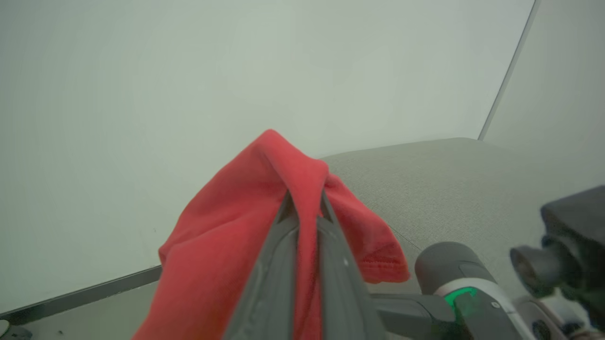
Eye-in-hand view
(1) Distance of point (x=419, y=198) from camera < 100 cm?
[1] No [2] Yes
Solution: 2
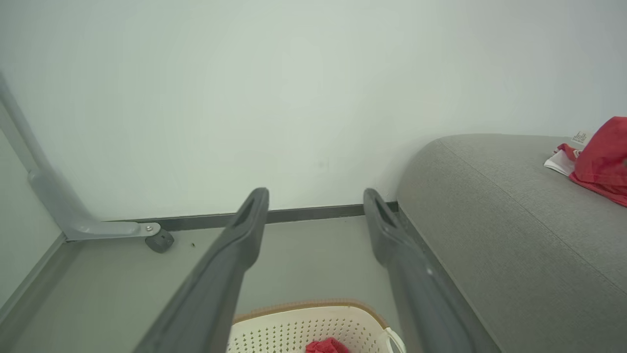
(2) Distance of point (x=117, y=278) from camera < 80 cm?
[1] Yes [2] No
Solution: 1
